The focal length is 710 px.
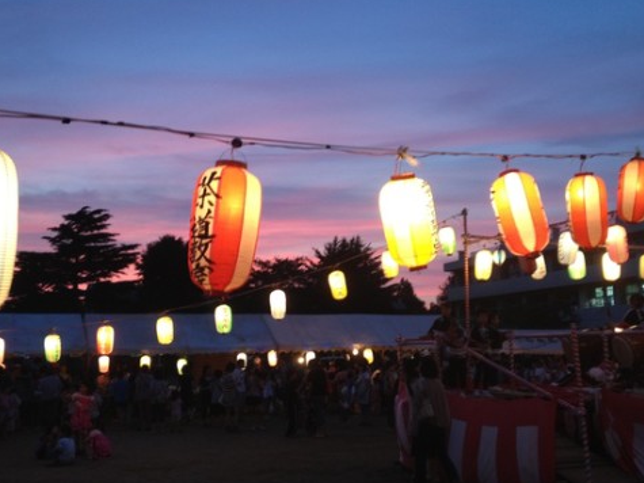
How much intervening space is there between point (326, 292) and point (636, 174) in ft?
112

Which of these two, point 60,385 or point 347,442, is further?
point 60,385

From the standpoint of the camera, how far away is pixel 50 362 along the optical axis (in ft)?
76.2

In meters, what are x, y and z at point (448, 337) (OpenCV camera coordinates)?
(1.91, 1.45, 10.62)

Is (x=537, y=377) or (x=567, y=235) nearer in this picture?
(x=537, y=377)

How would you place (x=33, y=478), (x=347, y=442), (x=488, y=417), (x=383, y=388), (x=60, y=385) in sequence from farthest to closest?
(x=383, y=388) > (x=60, y=385) > (x=347, y=442) > (x=33, y=478) > (x=488, y=417)

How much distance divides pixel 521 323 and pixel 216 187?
41073 millimetres

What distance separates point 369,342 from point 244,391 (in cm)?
869

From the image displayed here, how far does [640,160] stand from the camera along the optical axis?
12403mm

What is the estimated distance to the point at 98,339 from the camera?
23655mm

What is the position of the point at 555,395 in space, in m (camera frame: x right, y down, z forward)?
(2.98, 1.97, 8.92)

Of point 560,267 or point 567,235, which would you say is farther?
point 560,267

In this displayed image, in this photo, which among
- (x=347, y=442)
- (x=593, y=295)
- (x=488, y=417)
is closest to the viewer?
(x=488, y=417)

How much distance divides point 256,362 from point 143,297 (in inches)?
833

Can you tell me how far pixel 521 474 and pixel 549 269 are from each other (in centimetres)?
4578

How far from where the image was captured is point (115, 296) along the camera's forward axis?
44.0 m

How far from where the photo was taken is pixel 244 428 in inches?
791

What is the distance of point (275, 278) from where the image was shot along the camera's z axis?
1901 inches

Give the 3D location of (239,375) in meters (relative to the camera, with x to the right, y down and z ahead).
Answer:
(-2.26, 3.66, 19.28)

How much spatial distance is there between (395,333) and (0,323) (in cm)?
1503

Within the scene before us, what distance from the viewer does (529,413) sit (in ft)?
26.6

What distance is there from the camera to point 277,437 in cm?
1694

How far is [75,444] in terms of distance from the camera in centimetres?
1331
